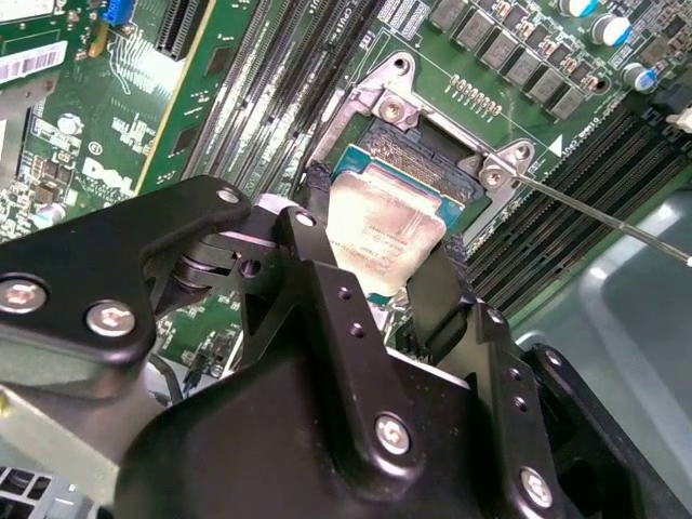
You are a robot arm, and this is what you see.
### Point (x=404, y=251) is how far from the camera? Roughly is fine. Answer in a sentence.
Seen from the camera, point (x=404, y=251) lies at a depth of 15 centimeters.

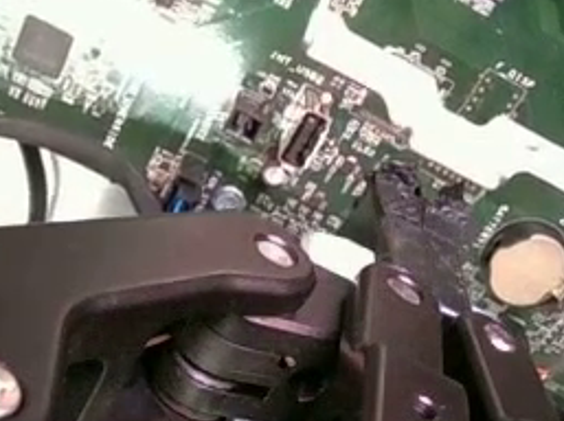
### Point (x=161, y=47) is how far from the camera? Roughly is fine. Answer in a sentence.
Seen from the camera, point (x=161, y=47) lies at a depth of 19 centimeters.

